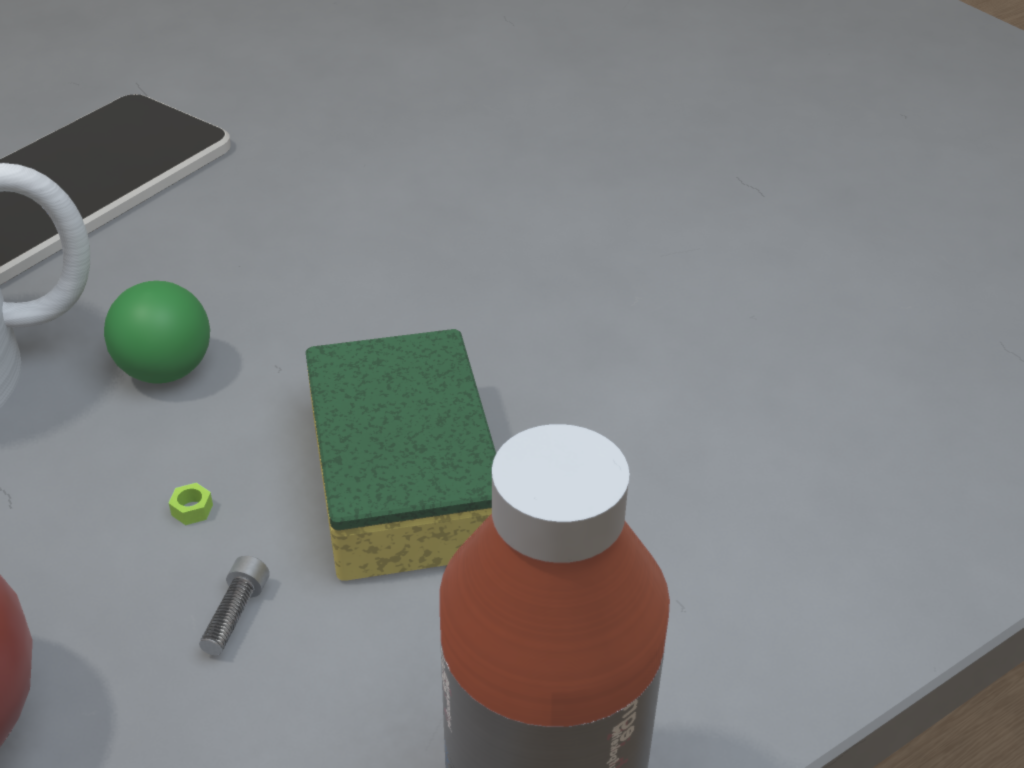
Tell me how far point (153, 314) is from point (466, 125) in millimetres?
236

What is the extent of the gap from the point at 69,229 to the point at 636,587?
0.938 feet

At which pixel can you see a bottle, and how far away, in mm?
[553,615], 288 mm

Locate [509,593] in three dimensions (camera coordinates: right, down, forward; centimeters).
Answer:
(-0.1, 4.7, 29.0)

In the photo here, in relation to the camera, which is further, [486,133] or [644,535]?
[486,133]

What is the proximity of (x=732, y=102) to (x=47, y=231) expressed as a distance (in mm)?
350

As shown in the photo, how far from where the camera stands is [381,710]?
0.400m

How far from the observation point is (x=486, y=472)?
17.07 inches

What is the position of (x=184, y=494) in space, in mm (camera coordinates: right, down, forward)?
(-116, 39, 462)

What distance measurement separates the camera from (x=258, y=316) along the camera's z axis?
0.546 meters

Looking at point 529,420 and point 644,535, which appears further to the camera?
point 529,420

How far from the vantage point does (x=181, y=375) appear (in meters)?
0.503

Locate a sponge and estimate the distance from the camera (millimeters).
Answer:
(400,450), 441 millimeters

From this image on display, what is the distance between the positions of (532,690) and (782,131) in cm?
44.3

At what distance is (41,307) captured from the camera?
1.648 feet

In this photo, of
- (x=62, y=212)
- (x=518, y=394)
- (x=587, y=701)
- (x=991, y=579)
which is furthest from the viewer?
(x=518, y=394)

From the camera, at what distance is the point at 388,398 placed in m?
0.461

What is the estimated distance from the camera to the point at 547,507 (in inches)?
10.89

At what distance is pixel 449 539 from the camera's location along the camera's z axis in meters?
0.434
